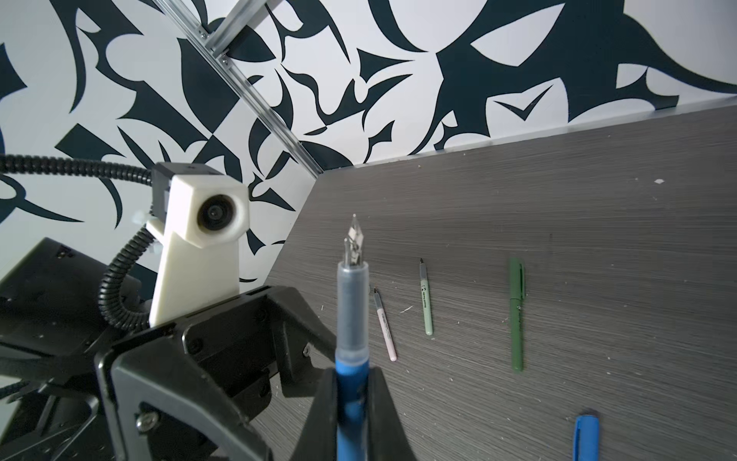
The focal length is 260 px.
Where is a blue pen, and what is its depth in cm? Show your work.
Location: (352, 319)
Edges: (337, 337), (368, 337)
Apparent size = 368 − 337 = 31 px
Actual size ≈ 1.0 cm
Distance from the camera = focal length × actual size / apparent size = 260 × 1.0 / 31 = 8.4 cm
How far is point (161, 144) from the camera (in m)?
0.58
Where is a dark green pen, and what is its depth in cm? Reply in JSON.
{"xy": [517, 315], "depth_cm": 32.4}
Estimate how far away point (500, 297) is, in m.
0.35
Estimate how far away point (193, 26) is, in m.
0.59
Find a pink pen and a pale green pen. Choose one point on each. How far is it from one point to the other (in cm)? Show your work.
Pink pen: at (384, 325), depth ≈ 42.2 cm
Pale green pen: at (425, 296), depth ≈ 40.6 cm
Difference across the image ≈ 7.8 cm
Depth difference = 42.2 − 40.6 = 1.6 cm
Straight-line distance = √(difference across the image² + depth difference²) = √(7.8² + 1.6²) = 8.0 cm
